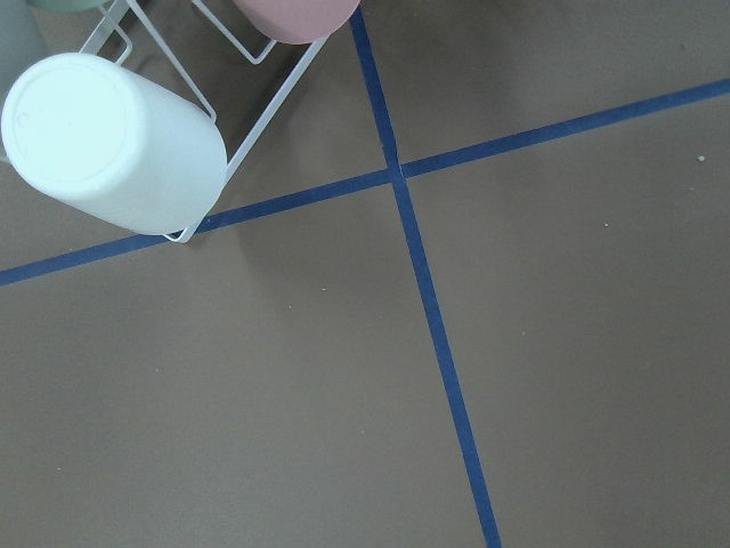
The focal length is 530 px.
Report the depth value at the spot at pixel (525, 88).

~357 mm

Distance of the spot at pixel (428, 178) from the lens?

~360 mm

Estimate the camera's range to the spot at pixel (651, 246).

~353 mm

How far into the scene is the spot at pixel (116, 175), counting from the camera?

~207 mm

